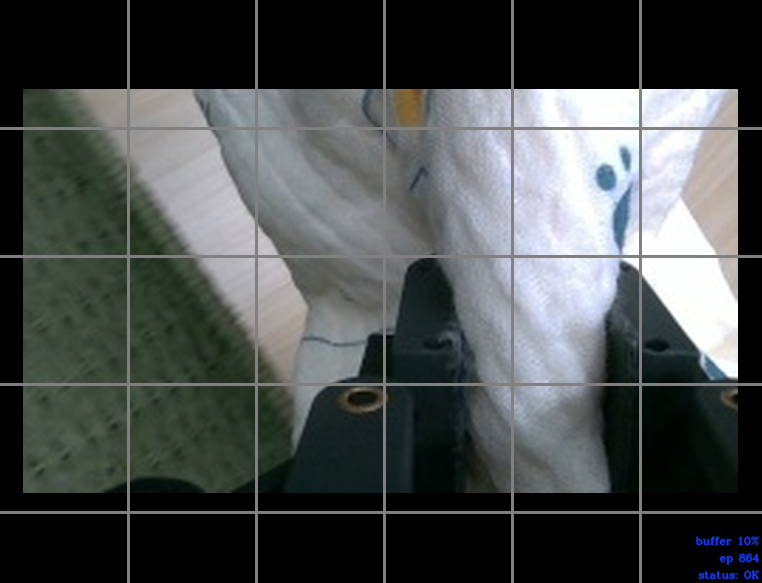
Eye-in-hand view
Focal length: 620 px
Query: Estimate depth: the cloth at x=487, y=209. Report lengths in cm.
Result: 7.9 centimeters
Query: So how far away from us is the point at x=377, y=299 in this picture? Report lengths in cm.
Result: 11.9 centimeters
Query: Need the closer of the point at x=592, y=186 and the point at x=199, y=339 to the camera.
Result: The point at x=592, y=186
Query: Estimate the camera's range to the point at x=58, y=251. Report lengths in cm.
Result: 28.3 centimeters
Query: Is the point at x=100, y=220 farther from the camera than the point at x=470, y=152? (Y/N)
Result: Y
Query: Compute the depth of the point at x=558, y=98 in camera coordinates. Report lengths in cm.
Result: 7.4 centimeters
